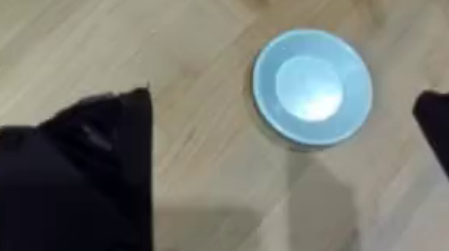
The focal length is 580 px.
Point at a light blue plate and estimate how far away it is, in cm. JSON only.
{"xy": [311, 73], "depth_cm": 38.9}
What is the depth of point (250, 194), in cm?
36.3
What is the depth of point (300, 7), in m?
0.410
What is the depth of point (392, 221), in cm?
36.5
